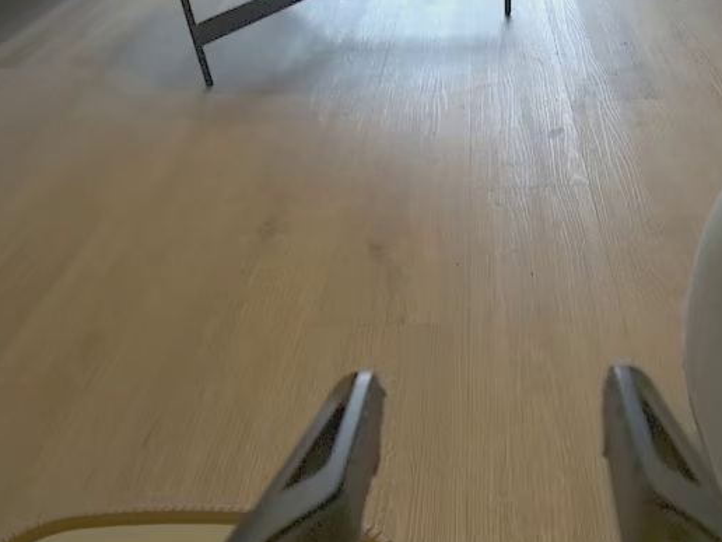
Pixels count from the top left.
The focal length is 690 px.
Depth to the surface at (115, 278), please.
38.2 in
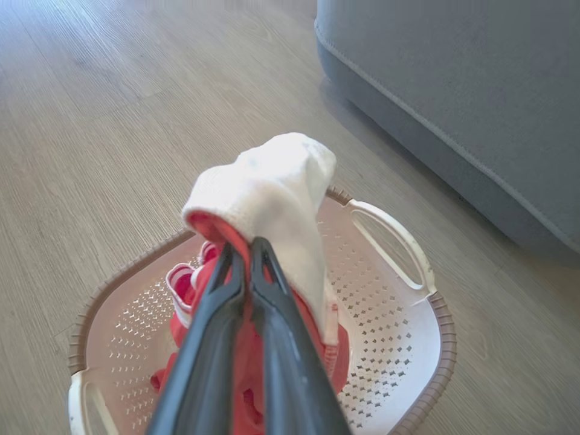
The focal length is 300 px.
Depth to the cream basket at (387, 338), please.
13.3 in
